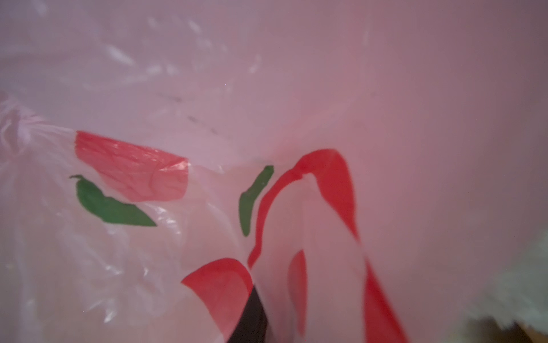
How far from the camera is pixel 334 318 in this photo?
0.369ft

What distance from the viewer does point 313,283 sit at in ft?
0.443

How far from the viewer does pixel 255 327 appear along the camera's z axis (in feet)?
0.201

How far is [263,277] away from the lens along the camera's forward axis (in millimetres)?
93
